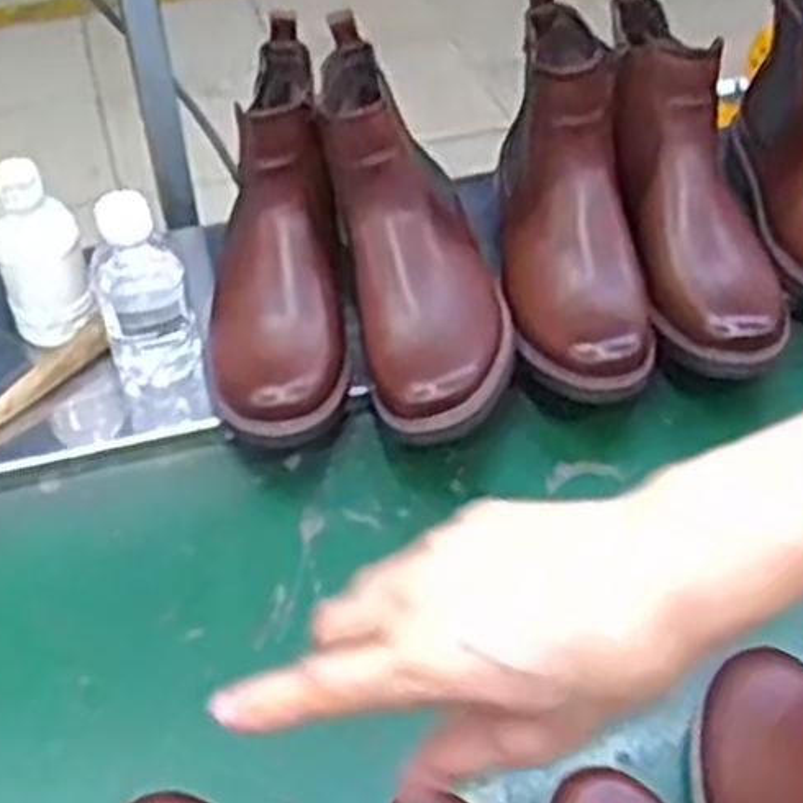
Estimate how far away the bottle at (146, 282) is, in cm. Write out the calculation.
Endpoints: (115, 189), (166, 391)
True size ~ 14.0 cm
Size in the image = sqrt((166 - 115)**2 + (391 - 189)**2) = 208 px
Focal length ~ 1210 px
Depth = focal length * true size / size in the image = 1210 * 14.0 / 208 = 81.4 cm
